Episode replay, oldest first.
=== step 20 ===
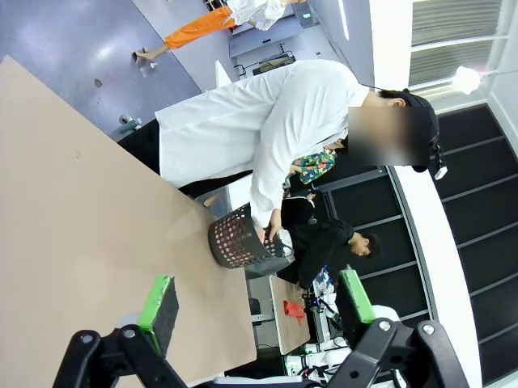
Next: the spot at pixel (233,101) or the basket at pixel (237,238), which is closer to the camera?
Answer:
spot at pixel (233,101)
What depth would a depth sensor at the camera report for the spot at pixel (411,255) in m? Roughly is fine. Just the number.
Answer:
4.3
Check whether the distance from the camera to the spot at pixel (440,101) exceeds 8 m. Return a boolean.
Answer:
False
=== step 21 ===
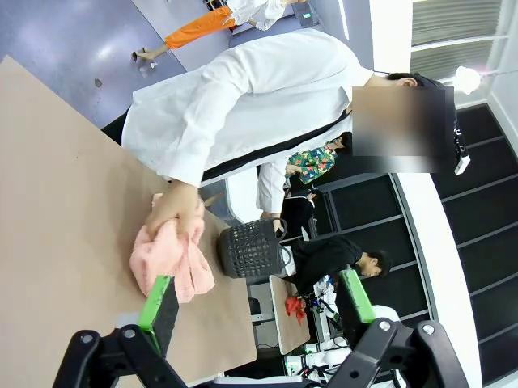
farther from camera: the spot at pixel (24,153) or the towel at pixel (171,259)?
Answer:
towel at pixel (171,259)
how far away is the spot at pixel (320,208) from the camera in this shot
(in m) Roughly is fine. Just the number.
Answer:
5.2
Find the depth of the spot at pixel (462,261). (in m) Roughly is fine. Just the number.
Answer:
3.7
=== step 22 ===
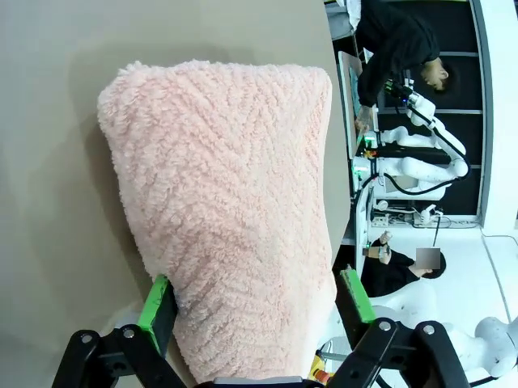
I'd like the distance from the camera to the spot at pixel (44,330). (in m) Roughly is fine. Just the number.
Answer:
0.1
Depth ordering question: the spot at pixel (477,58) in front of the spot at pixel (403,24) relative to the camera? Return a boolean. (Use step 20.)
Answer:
False
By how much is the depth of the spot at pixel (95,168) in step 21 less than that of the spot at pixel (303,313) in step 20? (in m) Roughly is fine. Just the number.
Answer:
2.1
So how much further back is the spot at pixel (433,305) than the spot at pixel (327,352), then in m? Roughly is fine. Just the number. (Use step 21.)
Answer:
1.8
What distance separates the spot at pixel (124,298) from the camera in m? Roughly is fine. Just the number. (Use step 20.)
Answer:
0.6
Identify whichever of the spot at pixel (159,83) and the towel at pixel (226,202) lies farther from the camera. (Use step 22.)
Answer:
towel at pixel (226,202)
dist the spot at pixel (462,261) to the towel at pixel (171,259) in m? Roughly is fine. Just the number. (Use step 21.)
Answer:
4.6
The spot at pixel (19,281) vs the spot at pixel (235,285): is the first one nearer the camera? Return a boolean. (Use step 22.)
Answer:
True
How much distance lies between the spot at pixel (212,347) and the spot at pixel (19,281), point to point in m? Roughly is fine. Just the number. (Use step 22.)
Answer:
0.1
